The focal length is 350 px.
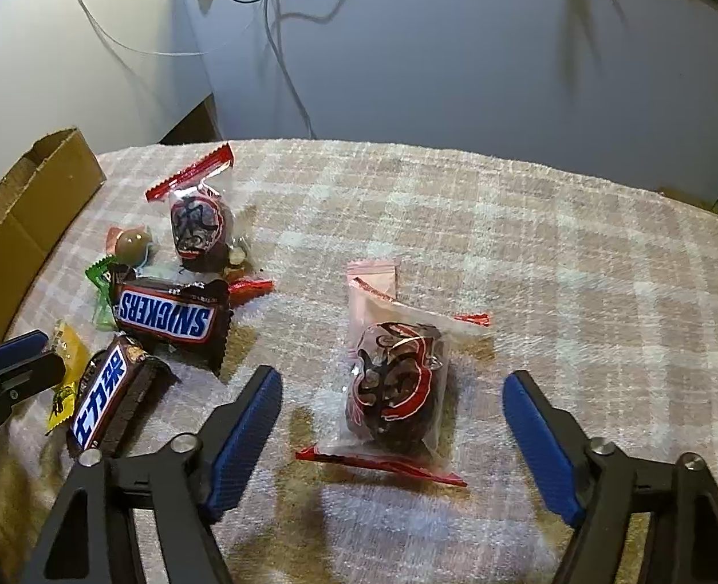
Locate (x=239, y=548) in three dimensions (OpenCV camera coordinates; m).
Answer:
(-0.050, 0.102, 0.108)

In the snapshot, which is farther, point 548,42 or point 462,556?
point 548,42

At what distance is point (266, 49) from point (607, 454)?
75.1cm

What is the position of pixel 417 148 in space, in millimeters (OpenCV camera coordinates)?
(39, -98, 225)

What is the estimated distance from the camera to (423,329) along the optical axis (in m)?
0.118

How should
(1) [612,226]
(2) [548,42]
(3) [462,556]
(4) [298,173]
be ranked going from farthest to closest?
(2) [548,42], (4) [298,173], (1) [612,226], (3) [462,556]

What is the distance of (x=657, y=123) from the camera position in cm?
41.3

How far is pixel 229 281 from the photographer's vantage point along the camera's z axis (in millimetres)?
173

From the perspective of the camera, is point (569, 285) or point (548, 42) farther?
point (548, 42)

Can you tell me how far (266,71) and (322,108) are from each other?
146 mm

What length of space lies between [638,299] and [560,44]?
503 mm

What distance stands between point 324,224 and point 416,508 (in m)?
0.148

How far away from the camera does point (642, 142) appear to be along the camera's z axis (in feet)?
1.508

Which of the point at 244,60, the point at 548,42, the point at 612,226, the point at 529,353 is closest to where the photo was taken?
the point at 529,353

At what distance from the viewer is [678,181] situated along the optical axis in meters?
0.477

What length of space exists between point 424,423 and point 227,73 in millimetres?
788

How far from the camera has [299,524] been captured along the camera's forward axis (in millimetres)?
113

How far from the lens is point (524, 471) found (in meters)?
0.111

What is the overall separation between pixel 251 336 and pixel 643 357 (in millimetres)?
187

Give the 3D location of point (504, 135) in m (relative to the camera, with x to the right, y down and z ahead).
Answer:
(0.269, -0.294, 0.575)

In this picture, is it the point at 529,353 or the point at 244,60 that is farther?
the point at 244,60

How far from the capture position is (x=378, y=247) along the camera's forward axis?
0.180 metres

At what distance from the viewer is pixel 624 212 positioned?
17.1 centimetres
